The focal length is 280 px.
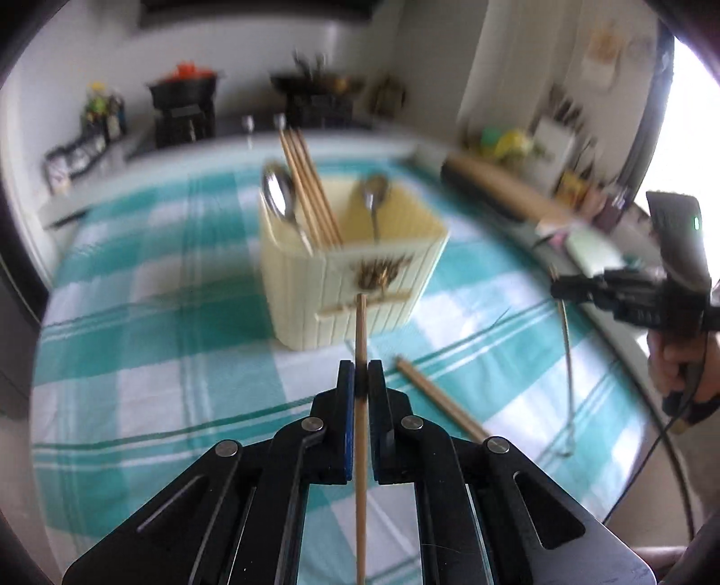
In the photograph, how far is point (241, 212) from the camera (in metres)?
0.433

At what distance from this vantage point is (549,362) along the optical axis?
0.324m

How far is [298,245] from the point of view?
10.83 inches

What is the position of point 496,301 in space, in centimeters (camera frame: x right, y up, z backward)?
(21.3, -0.5, -39.0)

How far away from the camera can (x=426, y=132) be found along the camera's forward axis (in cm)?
93.2

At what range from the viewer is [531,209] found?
19.98 inches

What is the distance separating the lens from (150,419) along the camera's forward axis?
190 millimetres

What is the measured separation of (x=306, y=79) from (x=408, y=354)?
0.760m

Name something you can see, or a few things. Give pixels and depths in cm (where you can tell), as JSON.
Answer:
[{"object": "cream ribbed utensil holder", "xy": [355, 288]}, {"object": "rolling pin", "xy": [500, 189], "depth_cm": 54.1}, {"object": "teal checked tablecloth", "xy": [157, 315], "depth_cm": 26.9}, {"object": "wooden chopstick", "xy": [361, 333], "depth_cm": 14.9}]

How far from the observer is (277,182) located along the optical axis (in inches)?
9.79

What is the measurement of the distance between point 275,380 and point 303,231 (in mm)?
154

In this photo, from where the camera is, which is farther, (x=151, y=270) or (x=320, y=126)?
(x=320, y=126)

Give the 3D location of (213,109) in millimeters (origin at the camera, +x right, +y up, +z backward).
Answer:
(-453, 592, -634)

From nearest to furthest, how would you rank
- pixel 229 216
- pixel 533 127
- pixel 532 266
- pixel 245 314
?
pixel 245 314 → pixel 229 216 → pixel 532 266 → pixel 533 127

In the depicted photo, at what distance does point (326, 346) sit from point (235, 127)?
72.3cm

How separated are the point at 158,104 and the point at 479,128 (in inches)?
40.70

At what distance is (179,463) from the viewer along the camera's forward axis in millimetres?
173

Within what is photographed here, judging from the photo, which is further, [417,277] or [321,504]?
[417,277]
